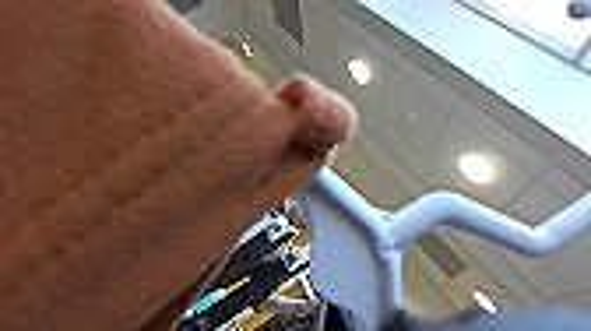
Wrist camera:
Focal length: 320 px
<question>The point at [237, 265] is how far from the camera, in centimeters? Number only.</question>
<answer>114.7</answer>
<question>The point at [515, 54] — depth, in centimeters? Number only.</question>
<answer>164.4</answer>
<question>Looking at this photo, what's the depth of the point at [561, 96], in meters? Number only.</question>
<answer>1.499</answer>
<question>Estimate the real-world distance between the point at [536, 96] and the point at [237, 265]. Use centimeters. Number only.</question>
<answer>160.4</answer>
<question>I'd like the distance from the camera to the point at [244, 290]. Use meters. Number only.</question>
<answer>1.241</answer>
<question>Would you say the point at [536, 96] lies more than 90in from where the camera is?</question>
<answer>no</answer>
